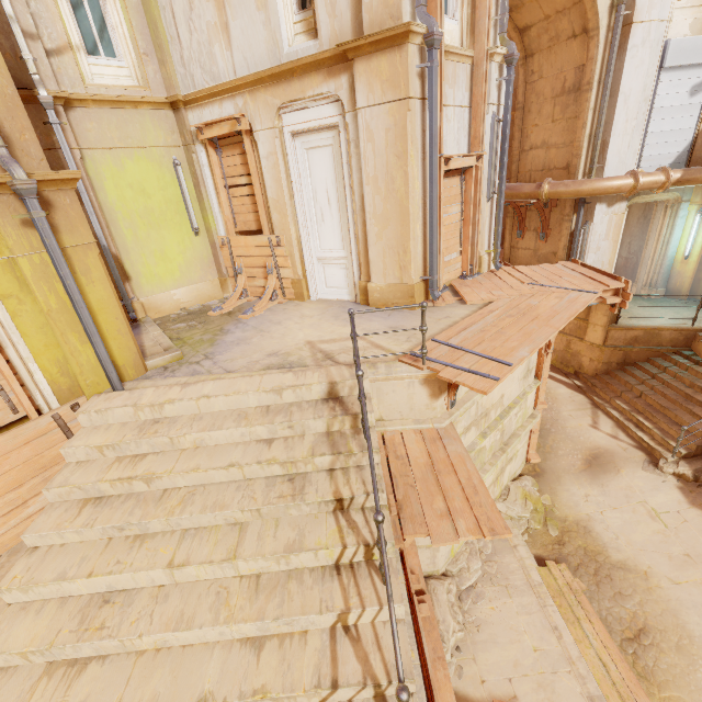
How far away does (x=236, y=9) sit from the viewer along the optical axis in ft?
22.4

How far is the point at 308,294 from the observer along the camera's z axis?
8969mm

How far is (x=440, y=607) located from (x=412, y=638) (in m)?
3.84

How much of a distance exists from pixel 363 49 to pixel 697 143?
37.5 ft

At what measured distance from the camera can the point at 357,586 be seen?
139 inches

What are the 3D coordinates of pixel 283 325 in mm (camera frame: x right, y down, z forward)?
(-1457, -557, 7582)

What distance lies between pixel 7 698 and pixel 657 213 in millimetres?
17980

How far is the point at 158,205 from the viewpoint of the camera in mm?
8430

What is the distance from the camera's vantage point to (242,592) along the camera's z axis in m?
3.60

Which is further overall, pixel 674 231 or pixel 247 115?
pixel 674 231

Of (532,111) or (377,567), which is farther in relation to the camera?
(532,111)

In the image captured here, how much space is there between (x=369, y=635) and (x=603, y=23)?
1460 cm

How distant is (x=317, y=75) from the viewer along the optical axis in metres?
6.52

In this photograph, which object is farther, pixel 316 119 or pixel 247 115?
pixel 247 115

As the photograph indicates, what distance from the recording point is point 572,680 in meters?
5.75

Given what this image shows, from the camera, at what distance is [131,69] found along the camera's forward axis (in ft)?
25.5

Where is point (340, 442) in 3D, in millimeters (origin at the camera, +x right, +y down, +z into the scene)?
(-134, 1180, 4523)

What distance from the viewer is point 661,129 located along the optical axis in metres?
10.5

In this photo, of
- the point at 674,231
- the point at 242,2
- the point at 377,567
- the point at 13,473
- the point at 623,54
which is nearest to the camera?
the point at 377,567

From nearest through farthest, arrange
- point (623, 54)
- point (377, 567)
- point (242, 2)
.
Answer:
1. point (377, 567)
2. point (242, 2)
3. point (623, 54)

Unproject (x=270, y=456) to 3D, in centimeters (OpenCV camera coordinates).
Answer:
(-101, 133, 442)

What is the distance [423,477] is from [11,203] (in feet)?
20.6

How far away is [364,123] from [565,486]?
9.66 metres
